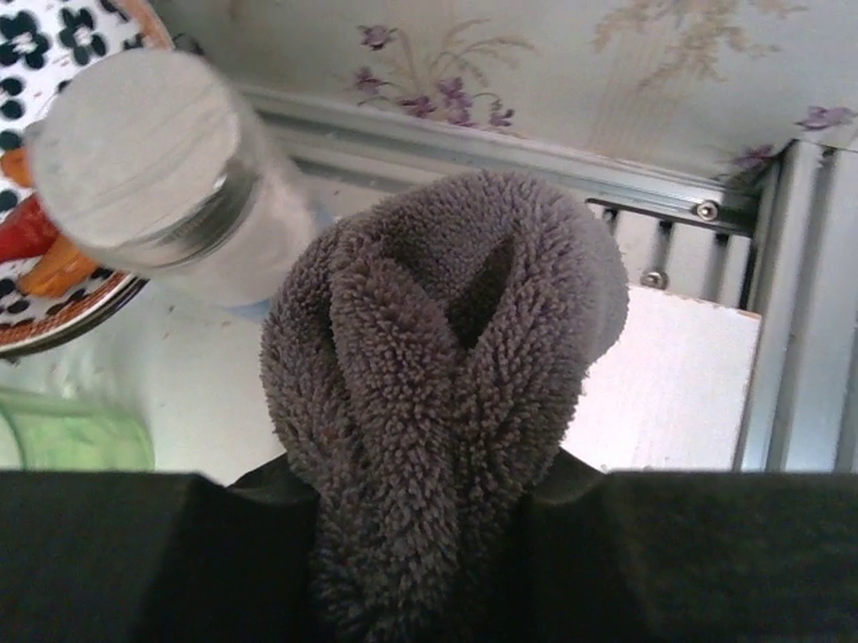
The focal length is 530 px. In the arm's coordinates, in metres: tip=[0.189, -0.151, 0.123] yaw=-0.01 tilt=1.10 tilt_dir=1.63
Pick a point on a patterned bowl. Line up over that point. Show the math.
Patterned bowl: pixel (51, 39)
Going straight down, the gripper lands at: (412, 388)
Offset right in the image ≈ -0.199 m
Offset up in the image ≈ 0.186 m
Image right, in the arm's axes = (cos(yaw), sin(yaw)) = (cos(-0.01), sin(-0.01)) = (1.000, -0.010)
Image up, in the arm's axes = (-sin(yaw), cos(yaw)) = (0.010, 1.000)
Move = offset right × image right + offset up × image up = -0.199 × (1.000, -0.010) + 0.186 × (0.010, 1.000) = (-0.197, 0.188) m
Goal = tip + move = (0.189, -0.151) + (-0.197, 0.188) = (-0.008, 0.037) m
Length of the move = √((-0.197)² + 0.188²) = 0.272 m
Lined up already (within 0.02 m)? 0.272 ≥ 0.02, so no
